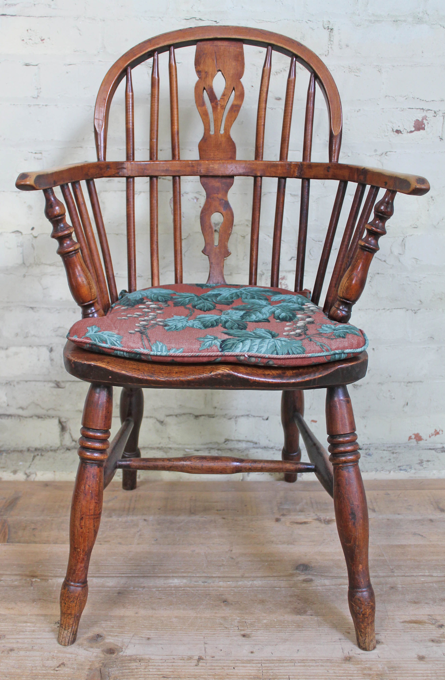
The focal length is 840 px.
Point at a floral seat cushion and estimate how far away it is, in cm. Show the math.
Pixel: (218, 326)
Edge pixels: (77, 322), (365, 336)
Span in pixels = sqrt((365 - 77)^2 + (336 - 322)^2) = 288 px
Actual span ≈ 40.0 cm
Distance from the camera = focal length * actual span / span in pixels = 840 * 40.0 / 288 = 116.7 cm
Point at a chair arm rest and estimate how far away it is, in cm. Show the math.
Pixel: (223, 170)
Edge pixels: (22, 174), (427, 181)
Span in pixels = sqrt((427 - 22)^2 + (181 - 174)^2) = 405 px
Actual span ≈ 65.9 cm
Distance from the camera = focal length * actual span / span in pixels = 840 * 65.9 / 405 = 136.7 cm
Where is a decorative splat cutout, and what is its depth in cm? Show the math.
Pixel: (217, 140)
Edge pixels: (215, 283), (219, 40)
Span in pixels = sqrt((219 - 215)^2 + (283 - 40)^2) = 243 px
Actual span ≈ 41.9 cm
Distance from the camera = focal length * actual span / span in pixels = 840 * 41.9 / 243 = 144.8 cm
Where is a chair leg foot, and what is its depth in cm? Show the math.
Pixel: (350, 512)
Edge pixels: (336, 387), (367, 651)
Span in pixels = sqrt((367 - 336)^2 + (651 - 387)^2) = 266 px
Actual span ≈ 36.8 cm
Distance from the camera = focal length * actual span / span in pixels = 840 * 36.8 / 266 = 116.2 cm
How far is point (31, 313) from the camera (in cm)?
165.7
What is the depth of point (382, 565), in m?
1.365
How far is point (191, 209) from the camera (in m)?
1.625
